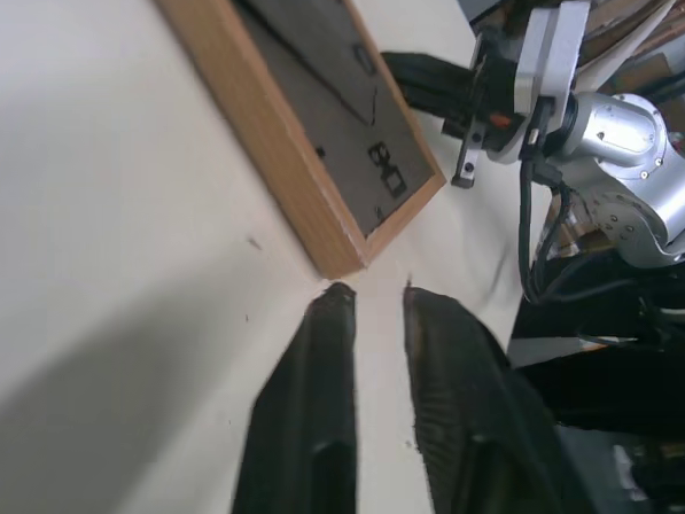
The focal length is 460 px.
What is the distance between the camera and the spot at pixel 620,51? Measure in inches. 42.4
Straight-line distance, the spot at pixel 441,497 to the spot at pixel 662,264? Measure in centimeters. 32.8
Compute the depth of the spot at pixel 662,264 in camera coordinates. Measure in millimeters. 321
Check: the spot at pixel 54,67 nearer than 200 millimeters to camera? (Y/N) Y.
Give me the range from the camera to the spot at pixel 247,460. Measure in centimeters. 6.1
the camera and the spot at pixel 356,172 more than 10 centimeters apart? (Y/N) Y.
